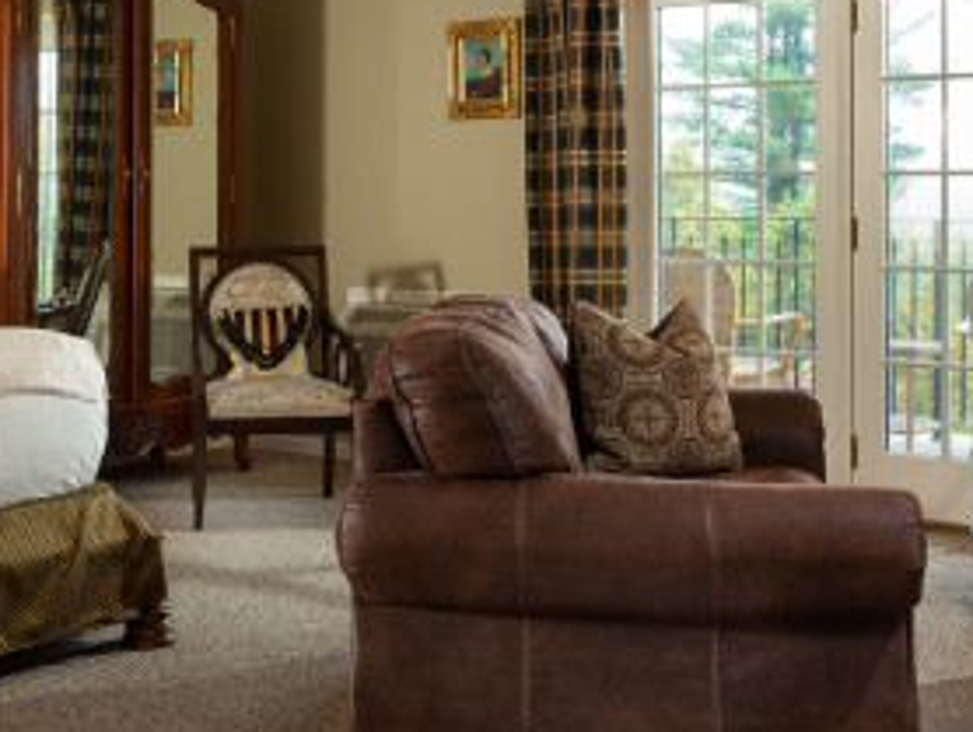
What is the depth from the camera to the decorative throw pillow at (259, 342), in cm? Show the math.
Opposite edges: (203, 328), (315, 328)
True size across the line of sight ≈ 40.9 cm
Apparent size = 315 − 203 = 112 px
Focal length ≈ 1640 px
Distance from the camera = focal length × true size ÷ apparent size = 1640 × 40.9 ÷ 112 = 598.9 cm
